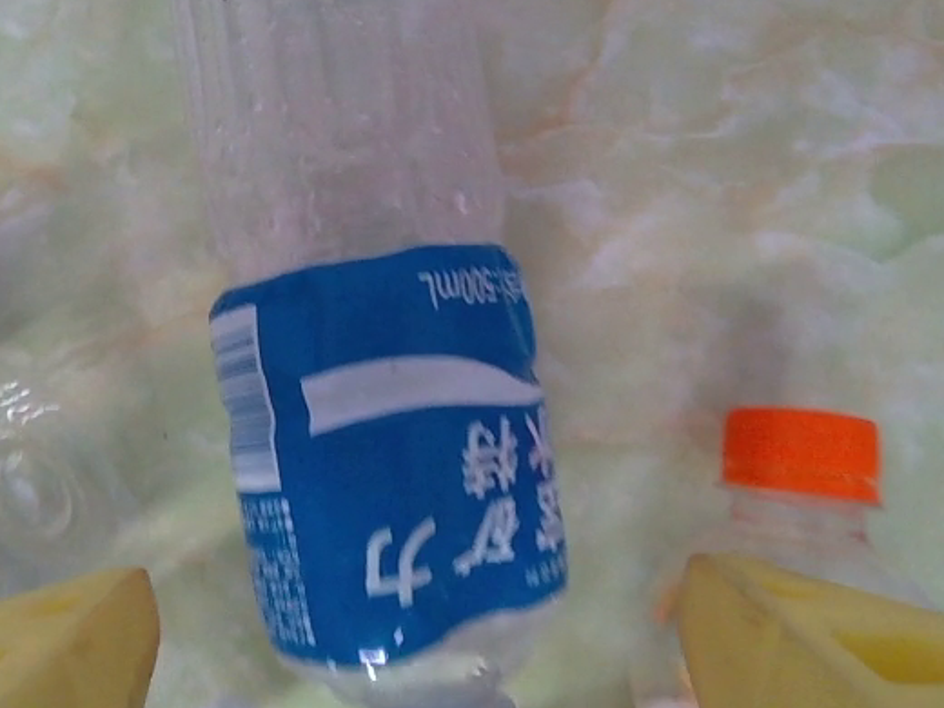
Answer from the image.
If someone pokes the left side of the blue-labelled bottle at 393,445 from the camera's perspective, does it slide closer or farther with respect to the orange-capped bottle at 801,462?
Closer.

Cropping steadily from the left border, which object starts losing pixels first: the blue-labelled bottle at 393,445 or the orange-capped bottle at 801,462?
The blue-labelled bottle.

